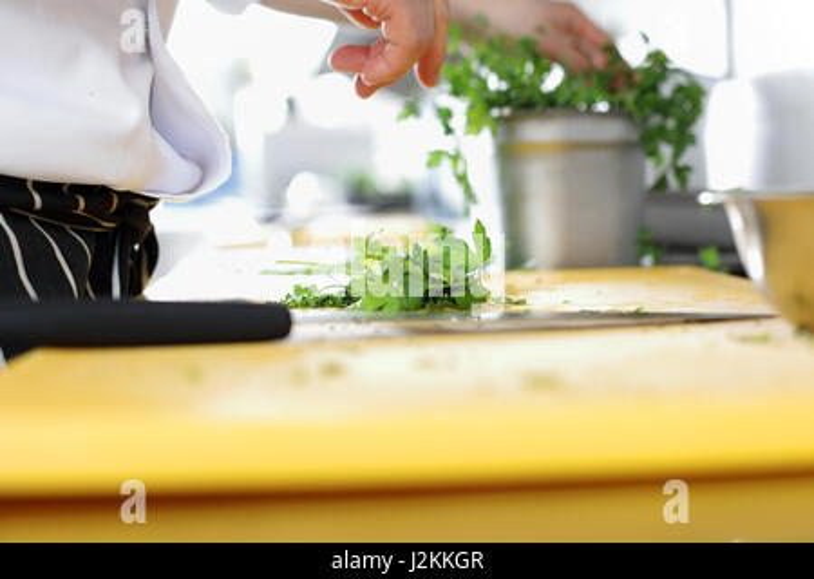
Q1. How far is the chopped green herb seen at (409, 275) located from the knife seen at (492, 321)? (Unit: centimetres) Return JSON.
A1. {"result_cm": 7.3}

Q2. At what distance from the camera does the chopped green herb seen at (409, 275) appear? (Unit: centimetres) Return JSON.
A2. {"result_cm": 71.2}

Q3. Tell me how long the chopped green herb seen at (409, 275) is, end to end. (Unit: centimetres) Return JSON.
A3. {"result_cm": 11.4}

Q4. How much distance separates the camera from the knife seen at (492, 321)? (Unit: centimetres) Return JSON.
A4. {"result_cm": 65.7}

